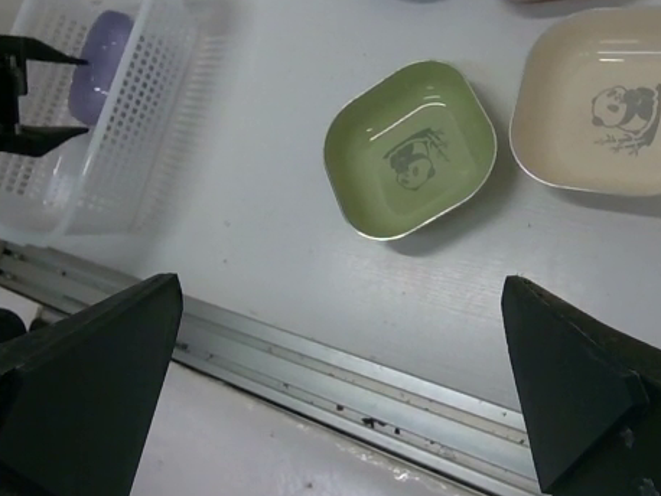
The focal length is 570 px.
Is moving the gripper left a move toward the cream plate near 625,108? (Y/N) N
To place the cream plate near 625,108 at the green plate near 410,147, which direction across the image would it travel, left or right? left
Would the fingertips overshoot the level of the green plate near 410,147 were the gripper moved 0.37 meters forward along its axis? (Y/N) Y
